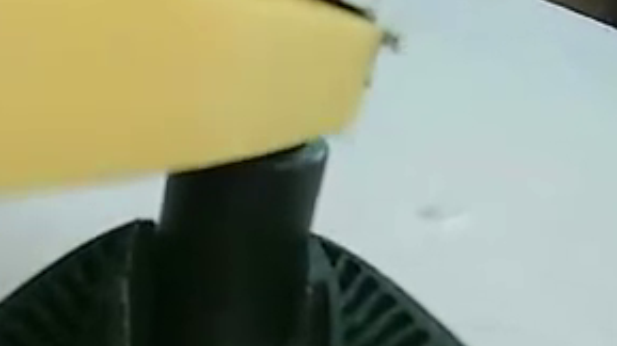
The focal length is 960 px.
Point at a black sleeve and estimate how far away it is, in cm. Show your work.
Pixel: (229, 304)
Edge pixels: (134, 266), (308, 289)
Size in pixels = √((308 - 134)² + (289 - 266)²) = 176 px
Actual size ≈ 2.3 cm
Distance from the camera = focal length × actual size / size in pixels = 960 × 2.3 / 176 = 12.5 cm
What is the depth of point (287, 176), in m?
0.12
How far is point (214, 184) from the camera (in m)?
0.12
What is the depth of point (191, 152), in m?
0.09
